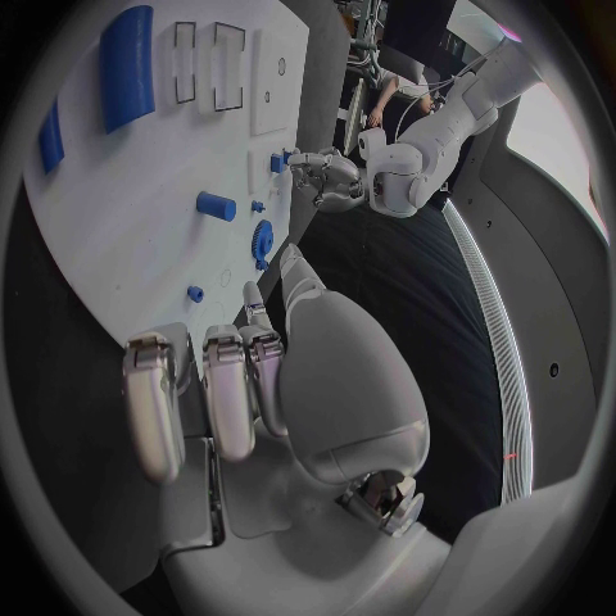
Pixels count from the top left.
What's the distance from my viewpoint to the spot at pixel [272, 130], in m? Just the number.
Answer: 0.201
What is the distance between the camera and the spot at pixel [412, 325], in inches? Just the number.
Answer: 35.2
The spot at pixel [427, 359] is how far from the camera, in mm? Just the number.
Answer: 790
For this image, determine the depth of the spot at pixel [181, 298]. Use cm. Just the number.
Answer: 15.2
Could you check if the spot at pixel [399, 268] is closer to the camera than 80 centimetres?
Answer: no
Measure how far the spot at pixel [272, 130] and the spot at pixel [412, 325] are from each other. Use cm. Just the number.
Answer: 101.8
